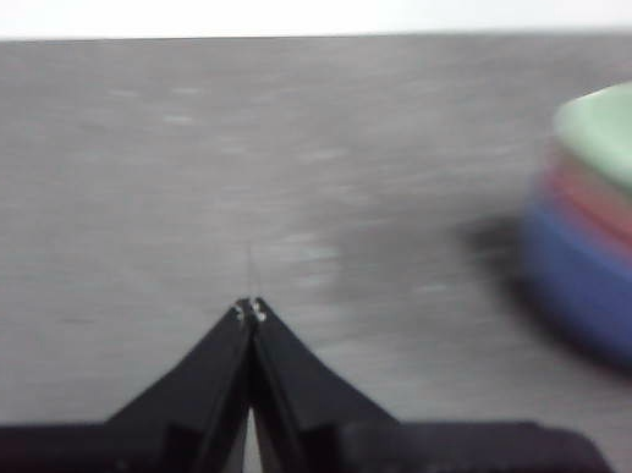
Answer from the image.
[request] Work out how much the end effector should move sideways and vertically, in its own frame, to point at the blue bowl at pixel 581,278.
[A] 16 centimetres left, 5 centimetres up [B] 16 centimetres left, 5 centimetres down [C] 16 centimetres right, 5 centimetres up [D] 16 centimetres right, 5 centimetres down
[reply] [D]
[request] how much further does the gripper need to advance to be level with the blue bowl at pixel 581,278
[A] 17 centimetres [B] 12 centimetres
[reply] [B]
